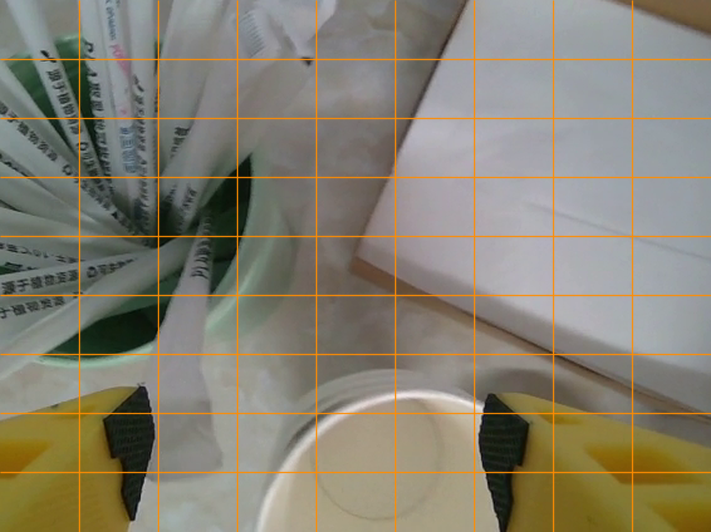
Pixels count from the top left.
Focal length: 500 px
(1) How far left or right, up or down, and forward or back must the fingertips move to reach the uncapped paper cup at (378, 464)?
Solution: 3.0cm right, 13.0cm down and 9.4cm forward, gripper frame.
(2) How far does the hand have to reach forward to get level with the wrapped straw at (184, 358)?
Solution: It's 2.6cm.
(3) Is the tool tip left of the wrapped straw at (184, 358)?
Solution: no
